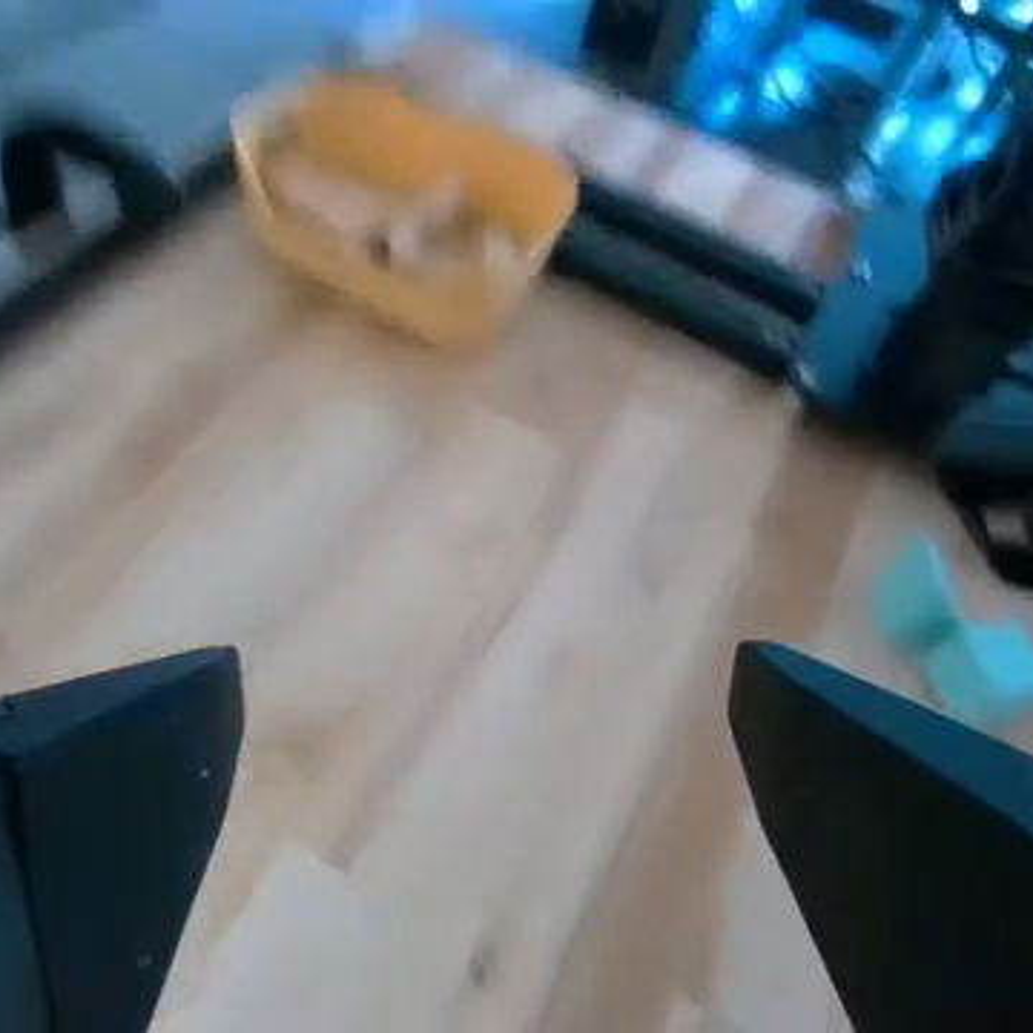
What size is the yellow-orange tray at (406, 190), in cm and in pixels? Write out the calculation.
Physical size ≈ 16.5 cm
Edge pixels: (234, 112), (537, 275)
Size in pixels = √((537 - 234)² + (275 - 112)²) = 344 px
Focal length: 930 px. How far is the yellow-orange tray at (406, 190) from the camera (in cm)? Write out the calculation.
Distance from the camera = focal length · physical size / size in pixels = 930 · 16.5 / 344 = 44.6 cm
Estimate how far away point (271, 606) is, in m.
0.356
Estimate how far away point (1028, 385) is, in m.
0.455
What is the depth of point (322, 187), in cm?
46.1
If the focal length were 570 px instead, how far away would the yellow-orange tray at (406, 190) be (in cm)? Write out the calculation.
Distance from the camera = focal length · physical size / size in pixels = 570 · 16.5 / 344 = 27.3 cm
